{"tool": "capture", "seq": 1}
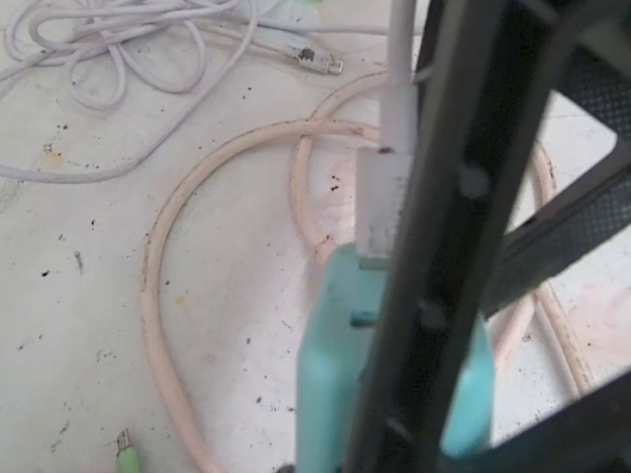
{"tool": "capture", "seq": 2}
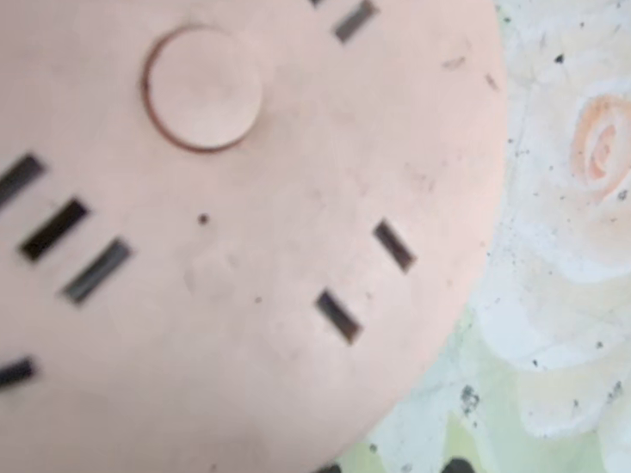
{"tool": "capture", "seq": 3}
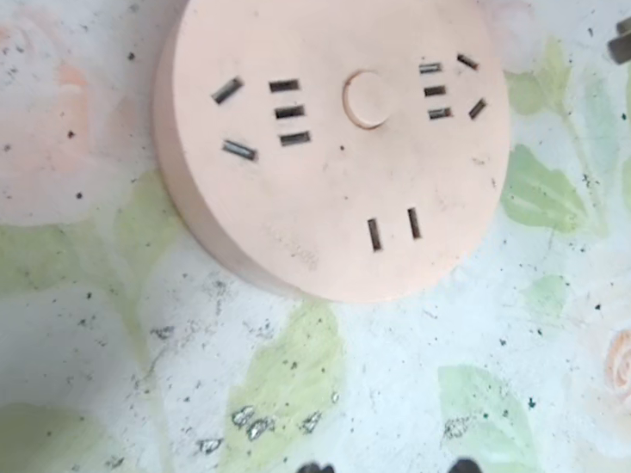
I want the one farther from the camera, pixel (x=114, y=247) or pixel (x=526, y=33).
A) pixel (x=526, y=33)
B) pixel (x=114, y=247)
A) pixel (x=526, y=33)
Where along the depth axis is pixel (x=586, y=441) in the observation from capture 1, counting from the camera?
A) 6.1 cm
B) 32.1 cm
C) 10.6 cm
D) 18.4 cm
A) 6.1 cm
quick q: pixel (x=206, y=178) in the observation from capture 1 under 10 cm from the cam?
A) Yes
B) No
B) No
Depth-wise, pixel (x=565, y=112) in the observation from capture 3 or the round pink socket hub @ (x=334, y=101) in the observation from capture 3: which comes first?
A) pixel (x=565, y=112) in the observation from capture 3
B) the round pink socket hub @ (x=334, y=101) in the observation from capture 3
B) the round pink socket hub @ (x=334, y=101) in the observation from capture 3
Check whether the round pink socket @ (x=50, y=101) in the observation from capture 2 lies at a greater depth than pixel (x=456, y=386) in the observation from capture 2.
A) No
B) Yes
A) No
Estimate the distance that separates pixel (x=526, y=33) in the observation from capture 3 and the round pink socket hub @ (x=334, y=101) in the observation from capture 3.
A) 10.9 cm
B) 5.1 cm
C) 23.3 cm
A) 10.9 cm
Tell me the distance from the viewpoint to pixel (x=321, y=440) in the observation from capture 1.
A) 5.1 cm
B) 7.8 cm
B) 7.8 cm
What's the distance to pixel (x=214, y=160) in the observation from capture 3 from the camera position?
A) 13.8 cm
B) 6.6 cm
A) 13.8 cm
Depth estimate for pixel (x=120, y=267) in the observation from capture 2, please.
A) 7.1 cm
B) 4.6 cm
A) 7.1 cm
